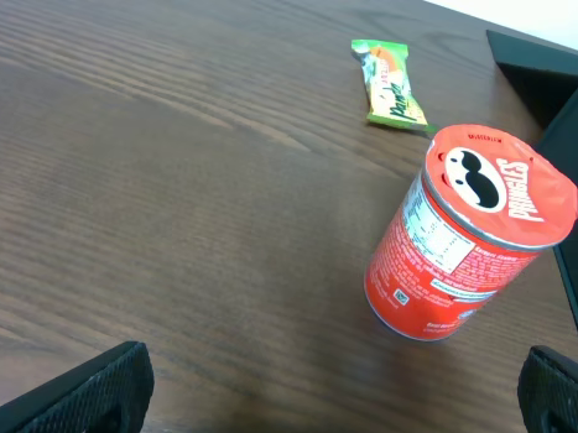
Find the true width of the can located at x=470, y=231. In millimeters, please. Digits only.
60
the depth at the can located at x=470, y=231? In millimeters, please. Digits only.
160
If you measured the can located at x=470, y=231 with a tape, what would you get along its longest side? In millimeters, please. Digits only.
116
